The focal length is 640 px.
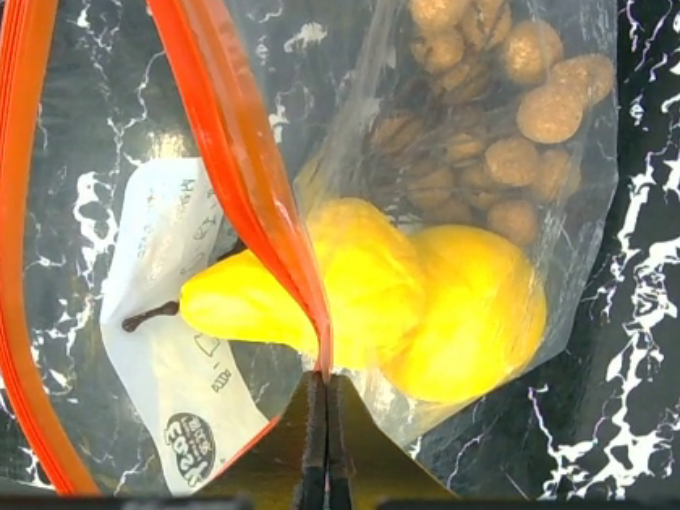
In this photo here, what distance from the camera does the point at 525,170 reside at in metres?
0.31

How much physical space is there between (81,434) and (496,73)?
0.31m

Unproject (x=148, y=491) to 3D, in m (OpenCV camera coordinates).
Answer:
(-0.120, 0.148, 0.384)

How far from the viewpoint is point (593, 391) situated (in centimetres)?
35.0

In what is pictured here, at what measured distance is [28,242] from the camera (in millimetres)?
360

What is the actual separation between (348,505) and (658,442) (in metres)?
0.34

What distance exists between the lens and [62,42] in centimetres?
33.8

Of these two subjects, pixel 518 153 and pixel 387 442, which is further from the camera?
pixel 518 153

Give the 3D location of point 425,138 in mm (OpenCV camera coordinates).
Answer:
(42, -57, 319)

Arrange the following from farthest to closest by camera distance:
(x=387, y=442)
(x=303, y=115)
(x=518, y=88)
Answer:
1. (x=303, y=115)
2. (x=518, y=88)
3. (x=387, y=442)

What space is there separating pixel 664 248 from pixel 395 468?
0.970ft

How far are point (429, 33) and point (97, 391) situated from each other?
0.27 metres

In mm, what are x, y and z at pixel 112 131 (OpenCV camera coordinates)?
(-122, -66, 345)

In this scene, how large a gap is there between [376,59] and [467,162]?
0.230 feet

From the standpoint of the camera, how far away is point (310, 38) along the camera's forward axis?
1.076ft

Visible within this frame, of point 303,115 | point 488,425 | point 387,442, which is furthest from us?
point 488,425

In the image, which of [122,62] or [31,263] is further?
[31,263]

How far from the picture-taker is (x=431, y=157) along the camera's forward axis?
0.32 metres

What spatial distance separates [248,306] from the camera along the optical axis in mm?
237

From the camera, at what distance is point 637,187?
32.8 centimetres

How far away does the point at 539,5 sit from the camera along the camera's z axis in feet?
1.04

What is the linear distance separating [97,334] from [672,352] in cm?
32.5
